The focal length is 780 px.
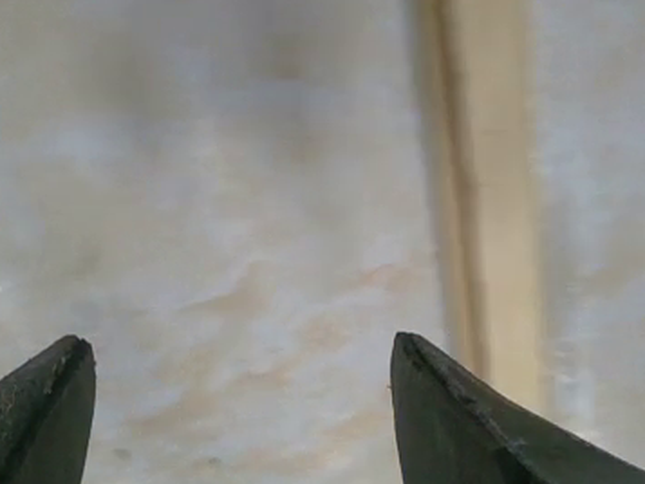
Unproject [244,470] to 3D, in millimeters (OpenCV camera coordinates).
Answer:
(-24, 70, 240)

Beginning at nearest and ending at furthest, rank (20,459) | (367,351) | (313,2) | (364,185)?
(20,459) < (313,2) < (364,185) < (367,351)

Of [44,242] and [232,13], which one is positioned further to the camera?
[44,242]

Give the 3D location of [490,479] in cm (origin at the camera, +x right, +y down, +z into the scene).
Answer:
(1.9, 2.7, 9.0)

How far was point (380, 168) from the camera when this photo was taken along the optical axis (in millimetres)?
192

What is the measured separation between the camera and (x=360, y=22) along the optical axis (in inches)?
6.86

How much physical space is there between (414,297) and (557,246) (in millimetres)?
38

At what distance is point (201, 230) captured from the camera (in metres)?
0.198

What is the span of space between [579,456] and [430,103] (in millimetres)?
109

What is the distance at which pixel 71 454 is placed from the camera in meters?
0.126

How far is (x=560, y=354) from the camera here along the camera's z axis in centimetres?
22.2

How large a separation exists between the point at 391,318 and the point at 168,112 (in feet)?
0.266

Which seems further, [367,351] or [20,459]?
[367,351]

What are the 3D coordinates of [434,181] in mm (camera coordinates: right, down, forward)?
(27, -15, 194)

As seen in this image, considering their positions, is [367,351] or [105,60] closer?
[105,60]

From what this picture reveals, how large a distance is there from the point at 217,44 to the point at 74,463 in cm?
9.6

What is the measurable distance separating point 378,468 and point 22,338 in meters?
0.113

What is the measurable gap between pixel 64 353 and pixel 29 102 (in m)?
0.078

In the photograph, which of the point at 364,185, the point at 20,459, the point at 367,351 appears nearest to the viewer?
the point at 20,459

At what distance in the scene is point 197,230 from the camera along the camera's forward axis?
19.8 centimetres

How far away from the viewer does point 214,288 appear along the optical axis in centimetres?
20.7

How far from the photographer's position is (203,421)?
0.752 ft

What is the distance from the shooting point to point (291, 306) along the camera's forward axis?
0.210m
